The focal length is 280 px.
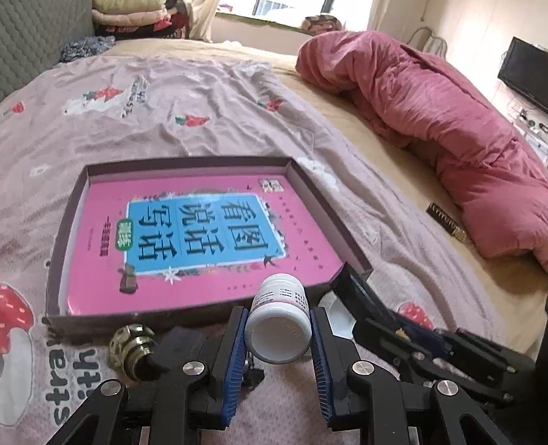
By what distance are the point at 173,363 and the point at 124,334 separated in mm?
87

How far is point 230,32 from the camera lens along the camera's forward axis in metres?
2.36

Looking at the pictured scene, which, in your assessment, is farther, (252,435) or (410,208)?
(410,208)

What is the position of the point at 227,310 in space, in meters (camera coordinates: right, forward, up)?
(-0.038, 0.217, -0.071)

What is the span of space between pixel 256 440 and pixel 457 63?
328.0 centimetres

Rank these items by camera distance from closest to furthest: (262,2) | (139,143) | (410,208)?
(139,143), (410,208), (262,2)

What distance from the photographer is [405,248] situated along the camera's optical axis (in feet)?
1.24

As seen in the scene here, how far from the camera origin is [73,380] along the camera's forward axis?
0.15 meters

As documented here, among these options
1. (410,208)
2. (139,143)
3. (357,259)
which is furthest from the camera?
(410,208)

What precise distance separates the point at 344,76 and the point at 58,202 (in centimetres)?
91.3

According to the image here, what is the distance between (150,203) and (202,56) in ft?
3.60

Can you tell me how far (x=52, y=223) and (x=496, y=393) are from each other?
0.42m

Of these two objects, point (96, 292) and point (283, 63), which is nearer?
point (96, 292)

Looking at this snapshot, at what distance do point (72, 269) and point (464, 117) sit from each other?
2.436 feet

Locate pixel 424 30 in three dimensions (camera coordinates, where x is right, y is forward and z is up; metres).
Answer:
(1.781, 2.423, 2.381)

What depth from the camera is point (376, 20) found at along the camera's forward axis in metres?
2.41

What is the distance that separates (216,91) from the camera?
2.047ft

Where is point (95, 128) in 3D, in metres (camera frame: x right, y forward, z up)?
(-0.332, 0.423, 0.180)

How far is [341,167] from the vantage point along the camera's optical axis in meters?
0.49

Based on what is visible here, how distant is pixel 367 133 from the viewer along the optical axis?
2.534 ft

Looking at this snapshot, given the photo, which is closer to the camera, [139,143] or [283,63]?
[139,143]

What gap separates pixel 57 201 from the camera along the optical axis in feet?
0.90

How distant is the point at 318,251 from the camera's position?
0.32 metres
